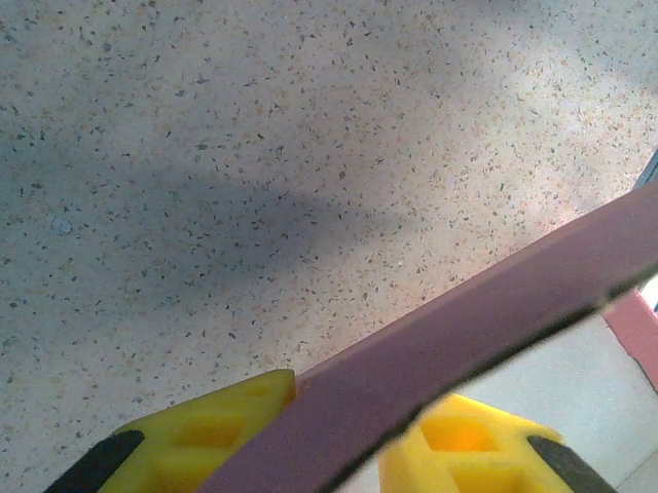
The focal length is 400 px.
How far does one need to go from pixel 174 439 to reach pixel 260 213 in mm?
154

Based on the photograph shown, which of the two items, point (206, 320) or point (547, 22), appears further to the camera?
point (547, 22)

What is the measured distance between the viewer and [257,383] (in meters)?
0.083

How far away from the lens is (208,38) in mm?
191

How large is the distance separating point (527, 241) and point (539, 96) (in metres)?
0.096

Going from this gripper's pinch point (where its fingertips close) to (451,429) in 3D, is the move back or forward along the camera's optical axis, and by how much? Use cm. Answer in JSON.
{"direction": "back", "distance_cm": 2.3}

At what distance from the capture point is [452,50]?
23.6 cm

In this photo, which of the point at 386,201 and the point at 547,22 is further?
the point at 547,22

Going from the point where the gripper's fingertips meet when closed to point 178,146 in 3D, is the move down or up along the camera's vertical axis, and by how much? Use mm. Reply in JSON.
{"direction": "up", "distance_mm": 82}

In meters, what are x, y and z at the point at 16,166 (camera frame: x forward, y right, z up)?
(0.171, -0.135, 0.034)

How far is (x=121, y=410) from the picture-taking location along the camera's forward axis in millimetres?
195

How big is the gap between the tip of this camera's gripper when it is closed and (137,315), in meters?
0.138

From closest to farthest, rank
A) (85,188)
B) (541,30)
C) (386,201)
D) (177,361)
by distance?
(85,188) < (177,361) < (386,201) < (541,30)

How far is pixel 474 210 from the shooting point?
0.252 m

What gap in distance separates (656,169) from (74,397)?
0.411m

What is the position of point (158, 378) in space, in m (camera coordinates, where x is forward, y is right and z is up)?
(0.199, -0.085, -0.066)

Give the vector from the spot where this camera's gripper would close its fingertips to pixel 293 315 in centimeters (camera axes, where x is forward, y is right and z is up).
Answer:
(12.6, -2.1, -0.4)

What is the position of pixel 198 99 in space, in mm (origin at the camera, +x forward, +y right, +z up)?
(193, -63, 71)

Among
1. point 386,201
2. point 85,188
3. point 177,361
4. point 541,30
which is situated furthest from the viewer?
point 541,30

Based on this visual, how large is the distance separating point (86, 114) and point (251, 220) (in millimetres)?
88

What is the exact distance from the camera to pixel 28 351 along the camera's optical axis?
0.180 meters

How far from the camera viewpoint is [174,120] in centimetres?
19.0

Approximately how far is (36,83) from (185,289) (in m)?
0.110

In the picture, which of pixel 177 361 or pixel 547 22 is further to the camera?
pixel 547 22

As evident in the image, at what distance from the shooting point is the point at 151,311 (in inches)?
7.68

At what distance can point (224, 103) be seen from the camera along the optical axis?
197 millimetres

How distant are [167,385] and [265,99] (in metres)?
0.154
